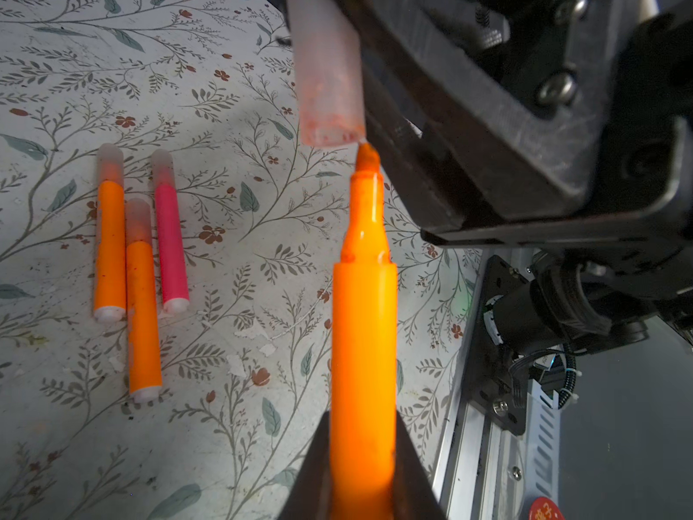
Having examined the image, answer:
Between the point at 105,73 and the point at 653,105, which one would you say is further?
the point at 105,73

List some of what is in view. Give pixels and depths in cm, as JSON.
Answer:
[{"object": "cap", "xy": [327, 76], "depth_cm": 6.2}, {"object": "orange pen", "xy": [363, 315], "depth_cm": 6.5}]

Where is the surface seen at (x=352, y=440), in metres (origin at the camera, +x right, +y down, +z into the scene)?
(0.002, 0.037, 0.064)

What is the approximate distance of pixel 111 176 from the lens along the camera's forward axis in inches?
8.79

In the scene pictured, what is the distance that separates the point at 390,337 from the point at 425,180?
0.048 metres

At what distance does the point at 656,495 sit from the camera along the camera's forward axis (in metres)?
0.310

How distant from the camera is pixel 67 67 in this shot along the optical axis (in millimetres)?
268

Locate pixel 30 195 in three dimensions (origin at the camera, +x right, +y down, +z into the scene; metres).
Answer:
(-0.215, -0.041, 0.209)

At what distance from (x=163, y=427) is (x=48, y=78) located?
28.4cm

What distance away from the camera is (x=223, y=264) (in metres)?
0.240

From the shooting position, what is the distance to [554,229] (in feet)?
0.251

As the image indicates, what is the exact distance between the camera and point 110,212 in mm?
211

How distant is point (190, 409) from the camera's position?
0.187 meters

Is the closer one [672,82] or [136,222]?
[672,82]

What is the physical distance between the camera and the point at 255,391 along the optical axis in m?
0.206

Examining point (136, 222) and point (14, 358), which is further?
point (136, 222)

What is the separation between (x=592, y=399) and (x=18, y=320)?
53.0 centimetres

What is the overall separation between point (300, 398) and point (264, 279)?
0.093 metres
